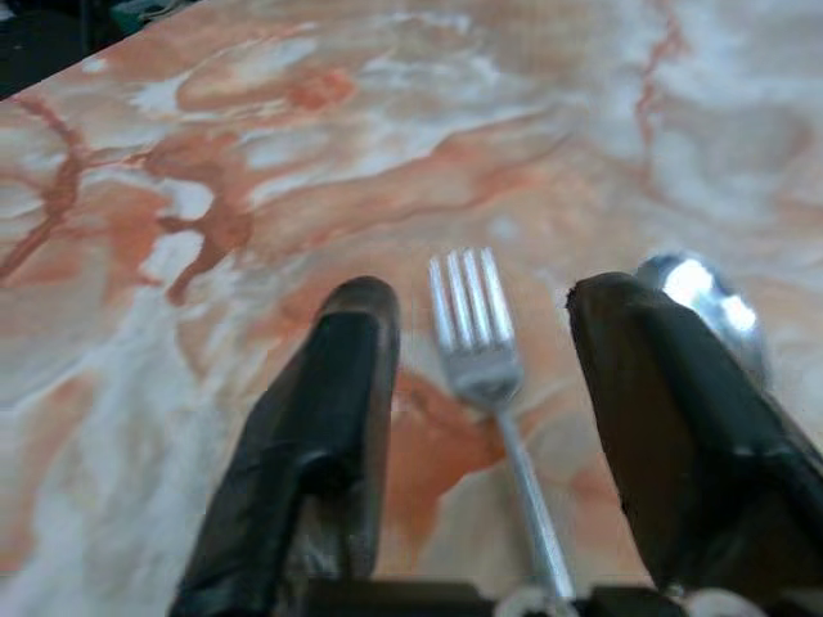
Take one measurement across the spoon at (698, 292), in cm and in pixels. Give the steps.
Real size ≈ 4.0 cm
Edges: (657, 256), (763, 349)
Apparent size = √((763 - 657)² + (349 - 256)²) = 141 px
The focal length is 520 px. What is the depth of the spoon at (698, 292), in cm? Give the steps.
Depth = focal length · real size / apparent size = 520 · 4.0 / 141 = 14.8 cm
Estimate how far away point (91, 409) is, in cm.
16.5
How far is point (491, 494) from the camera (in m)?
0.14
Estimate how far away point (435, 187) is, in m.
0.23
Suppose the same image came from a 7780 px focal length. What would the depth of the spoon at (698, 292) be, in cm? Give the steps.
Depth = focal length · real size / apparent size = 7780 · 4.0 / 141 = 220.7 cm
